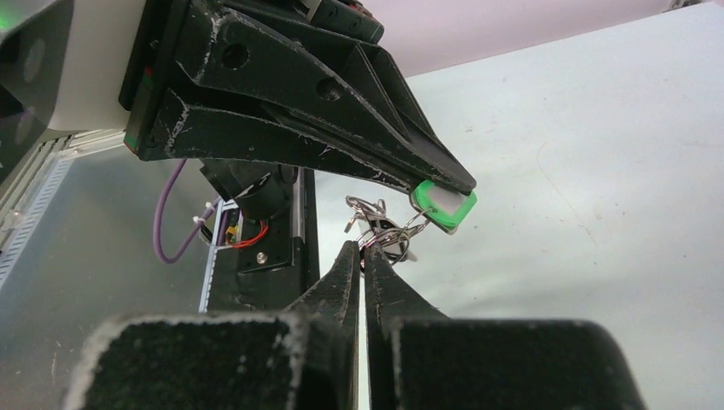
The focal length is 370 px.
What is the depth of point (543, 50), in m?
0.624
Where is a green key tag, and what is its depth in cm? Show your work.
Position in the image: (446, 204)
Edge pixels: (422, 183), (464, 216)
Size in pixels = sqrt((464 - 422)^2 + (216 - 183)^2) = 53 px
True size ≈ 2.1 cm
Depth = focal length * true size / size in pixels = 370 * 2.1 / 53 = 14.7 cm
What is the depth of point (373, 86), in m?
0.149
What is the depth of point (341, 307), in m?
0.081
